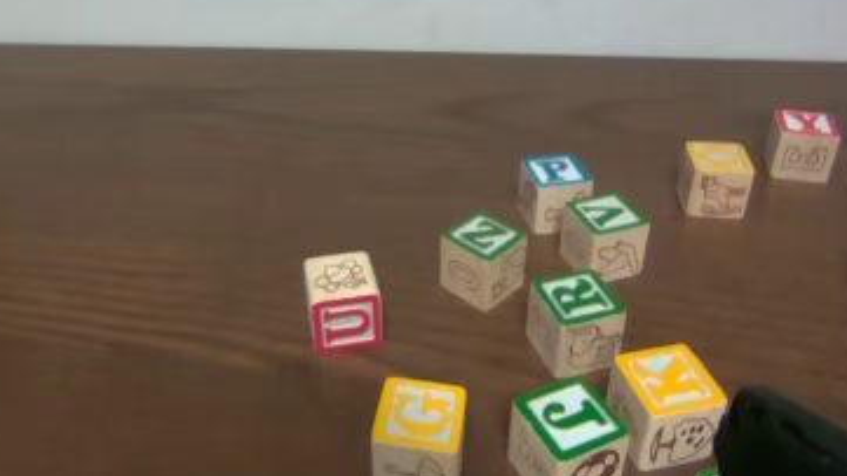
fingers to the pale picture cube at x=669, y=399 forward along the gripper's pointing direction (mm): 133
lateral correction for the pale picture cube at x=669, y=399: right
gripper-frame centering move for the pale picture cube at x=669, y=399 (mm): right by 115, down by 120
